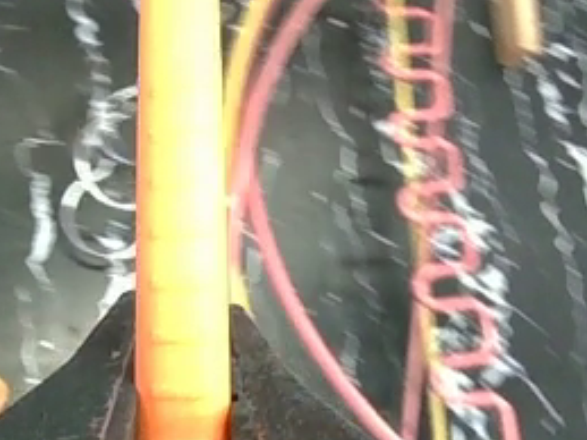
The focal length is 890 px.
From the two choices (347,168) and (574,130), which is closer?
(347,168)

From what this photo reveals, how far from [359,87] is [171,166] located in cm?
45.3

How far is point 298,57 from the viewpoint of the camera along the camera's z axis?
54.7 centimetres

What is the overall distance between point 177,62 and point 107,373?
42mm

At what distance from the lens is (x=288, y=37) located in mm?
538

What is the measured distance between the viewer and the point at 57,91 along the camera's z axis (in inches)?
19.14

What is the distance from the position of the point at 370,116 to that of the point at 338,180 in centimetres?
4.9

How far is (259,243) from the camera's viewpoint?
49.9cm

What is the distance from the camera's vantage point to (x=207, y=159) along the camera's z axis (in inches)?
4.50

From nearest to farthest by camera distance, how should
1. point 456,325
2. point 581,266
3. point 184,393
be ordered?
point 184,393 < point 456,325 < point 581,266

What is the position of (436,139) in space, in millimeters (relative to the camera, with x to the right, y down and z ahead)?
(87, -50, 562)

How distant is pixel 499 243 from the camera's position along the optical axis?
55.8 centimetres

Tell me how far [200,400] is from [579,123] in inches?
21.57

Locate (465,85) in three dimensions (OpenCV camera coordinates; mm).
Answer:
(109, -87, 585)

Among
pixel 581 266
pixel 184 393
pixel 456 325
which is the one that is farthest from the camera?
pixel 581 266

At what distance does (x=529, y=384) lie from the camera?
0.536 m

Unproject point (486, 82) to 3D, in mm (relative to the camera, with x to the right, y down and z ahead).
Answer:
(124, -89, 592)

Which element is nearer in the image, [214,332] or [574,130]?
[214,332]

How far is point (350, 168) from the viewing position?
1.762 feet

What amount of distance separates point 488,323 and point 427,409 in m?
0.066

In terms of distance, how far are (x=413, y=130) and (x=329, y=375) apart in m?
0.166

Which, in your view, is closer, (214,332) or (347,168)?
(214,332)

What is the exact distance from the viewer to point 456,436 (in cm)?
51.0
